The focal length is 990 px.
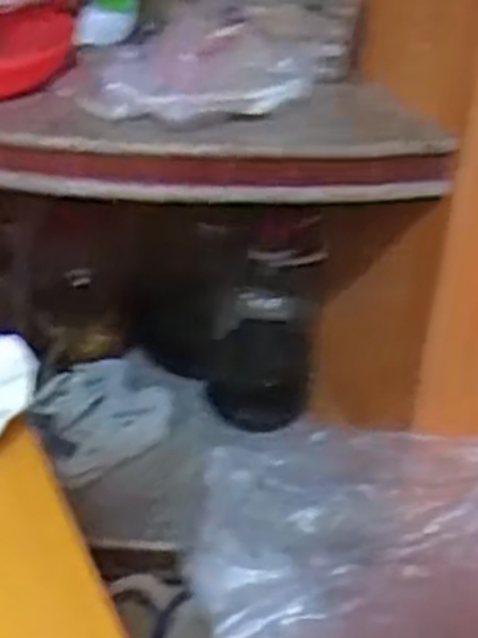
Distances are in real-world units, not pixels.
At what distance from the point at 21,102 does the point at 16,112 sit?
1.9 cm

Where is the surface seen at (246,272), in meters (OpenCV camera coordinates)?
(0.010, -0.066, 1.433)

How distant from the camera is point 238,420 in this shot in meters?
1.55

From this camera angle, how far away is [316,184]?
1.04 metres

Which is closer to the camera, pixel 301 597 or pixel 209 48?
pixel 209 48

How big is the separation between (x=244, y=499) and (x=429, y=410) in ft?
0.84

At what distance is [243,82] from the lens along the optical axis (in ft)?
3.43

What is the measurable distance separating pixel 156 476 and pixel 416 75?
620 millimetres

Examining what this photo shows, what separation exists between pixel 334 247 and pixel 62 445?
17.75 inches

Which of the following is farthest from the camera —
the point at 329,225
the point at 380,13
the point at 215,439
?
the point at 215,439

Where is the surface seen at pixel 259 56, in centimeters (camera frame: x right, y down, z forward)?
(2.1, -27.4, 105.1)

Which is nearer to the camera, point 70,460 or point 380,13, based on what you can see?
point 380,13

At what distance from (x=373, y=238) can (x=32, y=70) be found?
0.51 meters

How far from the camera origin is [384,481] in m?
1.20

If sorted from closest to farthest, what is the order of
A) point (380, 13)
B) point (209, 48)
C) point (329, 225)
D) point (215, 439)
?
point (209, 48), point (380, 13), point (329, 225), point (215, 439)

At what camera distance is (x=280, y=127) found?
41.65 inches

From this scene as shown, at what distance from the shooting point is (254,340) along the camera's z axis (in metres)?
1.47

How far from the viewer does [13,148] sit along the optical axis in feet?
3.37

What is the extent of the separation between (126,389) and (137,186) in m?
0.47

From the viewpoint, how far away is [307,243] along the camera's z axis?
1.35 meters

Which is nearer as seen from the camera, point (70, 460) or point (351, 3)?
point (351, 3)

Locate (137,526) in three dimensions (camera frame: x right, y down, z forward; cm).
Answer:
(-12.9, 26.5, 125.6)

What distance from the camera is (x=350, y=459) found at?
1211 millimetres
